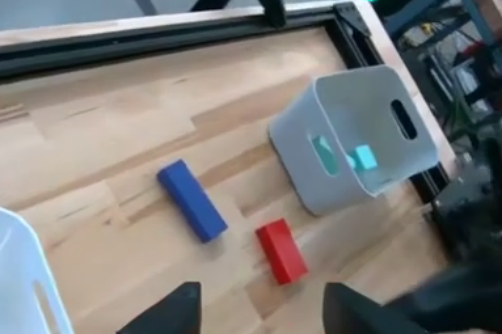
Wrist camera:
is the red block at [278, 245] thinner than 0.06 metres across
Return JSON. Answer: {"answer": true}
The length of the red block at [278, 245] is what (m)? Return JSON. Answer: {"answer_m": 0.060}
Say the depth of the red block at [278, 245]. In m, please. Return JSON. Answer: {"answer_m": 0.417}
